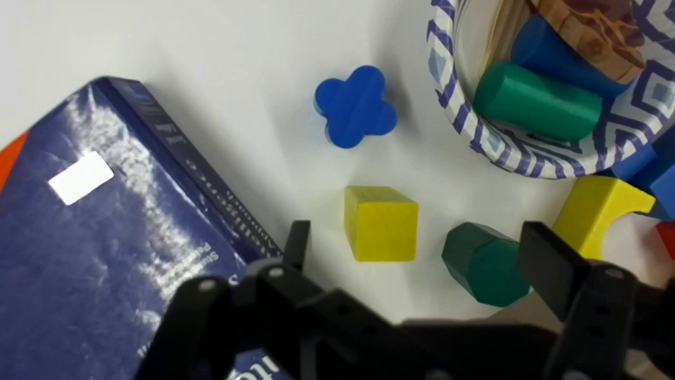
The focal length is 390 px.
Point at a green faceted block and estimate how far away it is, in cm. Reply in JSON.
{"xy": [496, 275], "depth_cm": 21.6}
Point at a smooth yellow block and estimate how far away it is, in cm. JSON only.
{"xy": [386, 230], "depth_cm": 19.5}
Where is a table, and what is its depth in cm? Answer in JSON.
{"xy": [253, 31], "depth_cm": 22.6}
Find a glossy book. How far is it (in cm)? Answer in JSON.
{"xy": [127, 242], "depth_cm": 18.8}
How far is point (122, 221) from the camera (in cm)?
18.5
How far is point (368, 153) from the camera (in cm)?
24.4
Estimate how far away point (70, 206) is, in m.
0.180
